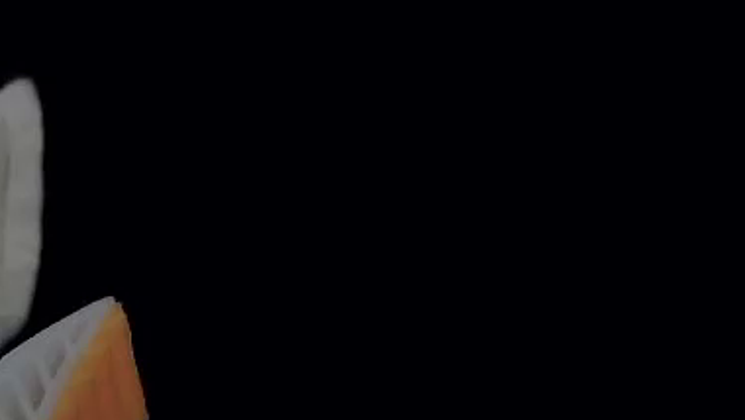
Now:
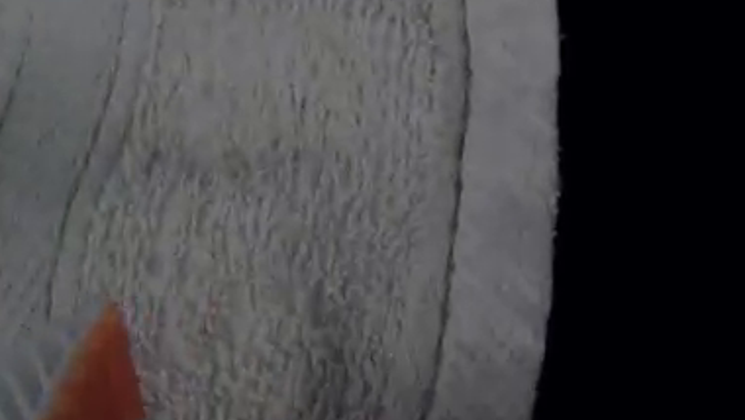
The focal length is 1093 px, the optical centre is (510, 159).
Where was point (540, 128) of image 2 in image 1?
[40, 172]
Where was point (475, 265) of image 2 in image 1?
[17, 235]
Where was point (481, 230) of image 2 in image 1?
[18, 220]
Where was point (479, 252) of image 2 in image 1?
[18, 229]
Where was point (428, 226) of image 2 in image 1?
out of view
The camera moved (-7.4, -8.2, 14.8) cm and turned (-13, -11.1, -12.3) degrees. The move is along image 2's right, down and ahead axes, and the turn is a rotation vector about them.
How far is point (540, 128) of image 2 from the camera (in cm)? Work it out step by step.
Match in image 1: (40, 172)
Lens distortion: too large to triangulate
Depth ≈ 15.0 cm
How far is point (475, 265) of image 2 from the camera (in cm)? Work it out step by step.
Match in image 1: (17, 235)
Lens distortion: too large to triangulate
Depth ≈ 14.4 cm
